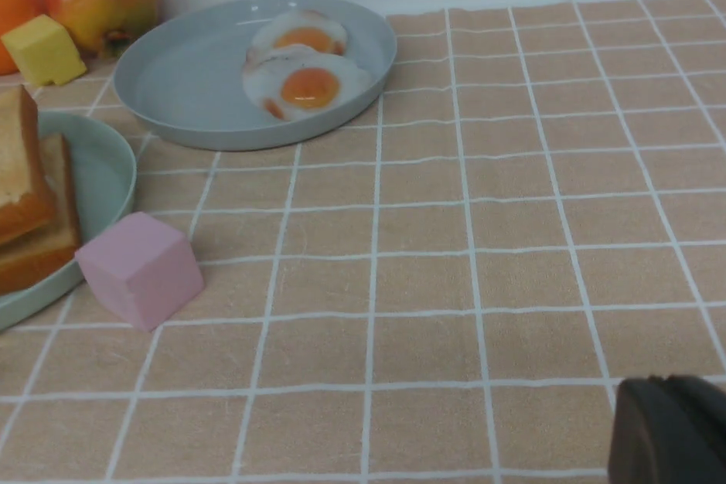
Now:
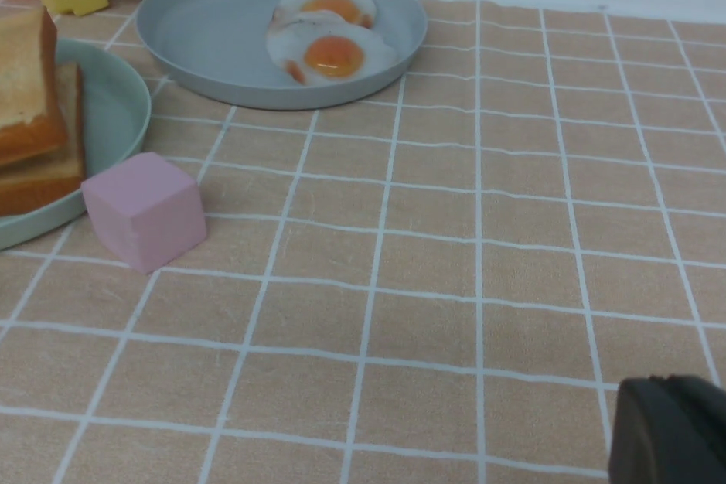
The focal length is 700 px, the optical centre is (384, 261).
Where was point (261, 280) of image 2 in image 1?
[262, 321]
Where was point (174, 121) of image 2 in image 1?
[161, 175]
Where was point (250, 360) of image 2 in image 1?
[258, 403]
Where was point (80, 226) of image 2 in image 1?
[81, 293]
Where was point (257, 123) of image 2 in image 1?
[242, 165]
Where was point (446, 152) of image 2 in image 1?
[430, 166]
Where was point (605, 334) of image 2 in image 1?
[608, 328]
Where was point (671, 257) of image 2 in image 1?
[666, 240]
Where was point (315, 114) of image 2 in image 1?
[298, 148]
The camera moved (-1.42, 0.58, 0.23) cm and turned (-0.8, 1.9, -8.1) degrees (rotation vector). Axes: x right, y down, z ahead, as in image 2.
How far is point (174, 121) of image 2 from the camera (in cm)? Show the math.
Same point in image 1: (161, 175)
Lens distortion: small
Corrected for the turn = (161, 175) rotated by (0.8, -1.9, 8.1) degrees = (150, 131)
Shift in x = 150 - 174 = -24 px
Pixels from centre = 150 - 384 = -234 px
Depth = (focal length × move right - pixels from centre × move ahead) / shift = (700 × (-1.42) - (-234) × 0.23) / (-24) = (-994 - (-53.82)) / (-24) = -940.18 / (-24) = 39.2 cm
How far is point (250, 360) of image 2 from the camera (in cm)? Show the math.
Same point in image 1: (258, 403)
Lens distortion: small
Corrected for the turn = (258, 403) rotated by (0.8, -1.9, 8.1) degrees = (216, 373)
Shift in x = 216 - 250 = -34 px
Pixels from centre = 216 - 384 = -168 px
Depth = (focal length × move right - pixels from centre × move ahead) / shift = (700 × (-1.42) - (-168) × 0.23) / (-34) = (-994 - (-38.64)) / (-34) = -955.36 / (-34) = 28.1 cm
